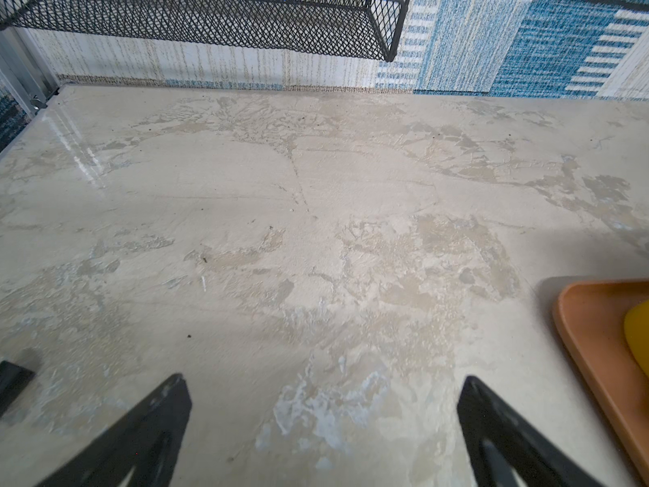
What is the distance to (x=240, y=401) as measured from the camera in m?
0.151

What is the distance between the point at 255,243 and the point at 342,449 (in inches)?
5.36

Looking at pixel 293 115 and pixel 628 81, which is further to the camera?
pixel 628 81

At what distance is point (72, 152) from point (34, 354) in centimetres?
18.3

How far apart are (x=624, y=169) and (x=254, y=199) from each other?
0.431m

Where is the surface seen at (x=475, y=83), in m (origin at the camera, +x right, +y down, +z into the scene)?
(0.240, -0.238, 0.425)

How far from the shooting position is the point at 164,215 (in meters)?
0.219

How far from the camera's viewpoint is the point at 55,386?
0.148 meters

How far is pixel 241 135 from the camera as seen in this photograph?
290 millimetres

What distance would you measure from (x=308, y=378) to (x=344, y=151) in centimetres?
21.2

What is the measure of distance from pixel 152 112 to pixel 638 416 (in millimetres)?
460

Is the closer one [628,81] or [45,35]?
[45,35]

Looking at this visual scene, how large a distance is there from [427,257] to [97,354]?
0.226 metres

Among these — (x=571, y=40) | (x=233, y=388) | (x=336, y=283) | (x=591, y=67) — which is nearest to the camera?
(x=233, y=388)

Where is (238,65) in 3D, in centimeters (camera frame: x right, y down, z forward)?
(-11.5, -22.1, 35.8)

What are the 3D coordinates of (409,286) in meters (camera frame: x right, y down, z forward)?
(0.063, 0.029, 0.202)

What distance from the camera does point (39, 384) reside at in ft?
0.483

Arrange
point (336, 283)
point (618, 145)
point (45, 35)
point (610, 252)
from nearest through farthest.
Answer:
point (336, 283)
point (610, 252)
point (45, 35)
point (618, 145)

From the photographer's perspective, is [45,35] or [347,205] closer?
[347,205]

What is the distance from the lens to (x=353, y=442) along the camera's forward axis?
0.146m

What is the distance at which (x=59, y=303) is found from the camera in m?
0.172

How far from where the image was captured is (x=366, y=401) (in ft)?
0.515

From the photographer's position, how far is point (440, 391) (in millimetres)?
163
